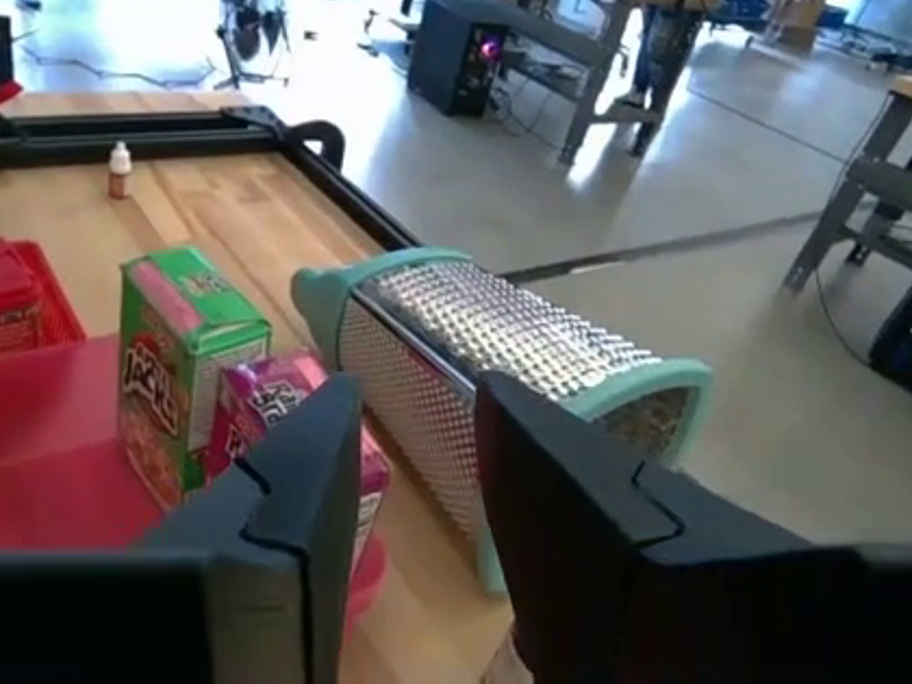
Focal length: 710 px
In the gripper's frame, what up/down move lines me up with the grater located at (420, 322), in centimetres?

down 10.3

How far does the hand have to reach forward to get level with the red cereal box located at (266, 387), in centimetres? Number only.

14.7

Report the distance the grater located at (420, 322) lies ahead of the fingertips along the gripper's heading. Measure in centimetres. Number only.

27.1

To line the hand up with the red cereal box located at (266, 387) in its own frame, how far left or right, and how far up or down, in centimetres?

left 5.0 / down 7.7

